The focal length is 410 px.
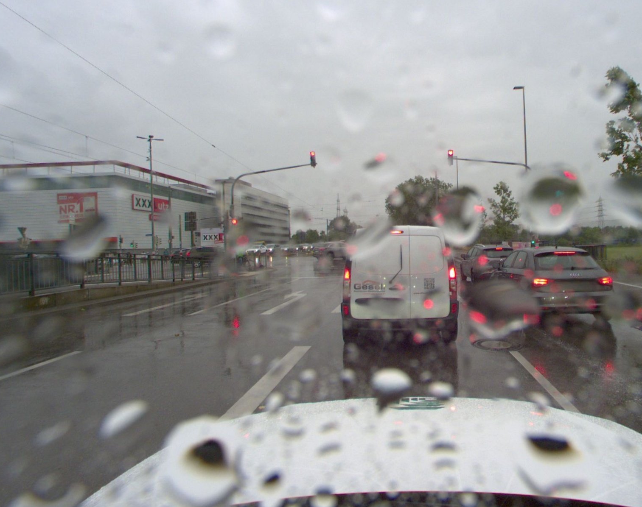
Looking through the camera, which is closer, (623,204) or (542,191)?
(623,204)

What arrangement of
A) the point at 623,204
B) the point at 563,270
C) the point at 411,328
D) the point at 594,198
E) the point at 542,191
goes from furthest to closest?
the point at 542,191, the point at 594,198, the point at 623,204, the point at 563,270, the point at 411,328

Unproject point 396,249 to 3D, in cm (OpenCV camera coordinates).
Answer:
(113, -6, 579)

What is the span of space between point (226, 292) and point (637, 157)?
18945 millimetres

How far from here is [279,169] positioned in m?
24.1

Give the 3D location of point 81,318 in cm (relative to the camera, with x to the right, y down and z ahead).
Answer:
(-589, 161, 1209)

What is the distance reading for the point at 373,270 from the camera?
588cm

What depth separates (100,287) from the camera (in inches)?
508

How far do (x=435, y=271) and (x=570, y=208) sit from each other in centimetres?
1883

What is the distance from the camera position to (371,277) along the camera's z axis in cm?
588

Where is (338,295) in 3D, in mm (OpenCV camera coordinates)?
(309, 594, 5941)

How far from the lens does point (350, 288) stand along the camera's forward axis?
19.5 feet

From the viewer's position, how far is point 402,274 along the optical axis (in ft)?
18.9

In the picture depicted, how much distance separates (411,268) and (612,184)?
19426mm

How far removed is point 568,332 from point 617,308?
0.97 m

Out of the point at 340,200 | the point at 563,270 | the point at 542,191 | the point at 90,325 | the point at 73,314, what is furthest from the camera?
the point at 542,191

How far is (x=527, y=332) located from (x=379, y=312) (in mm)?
2881

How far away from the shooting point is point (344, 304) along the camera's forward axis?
5.99 metres

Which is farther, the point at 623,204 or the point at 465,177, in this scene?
the point at 465,177

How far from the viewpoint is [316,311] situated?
5851 millimetres

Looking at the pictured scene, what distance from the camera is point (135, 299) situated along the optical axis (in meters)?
13.3

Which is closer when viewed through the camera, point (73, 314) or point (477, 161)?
point (73, 314)

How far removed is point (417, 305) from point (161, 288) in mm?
11635
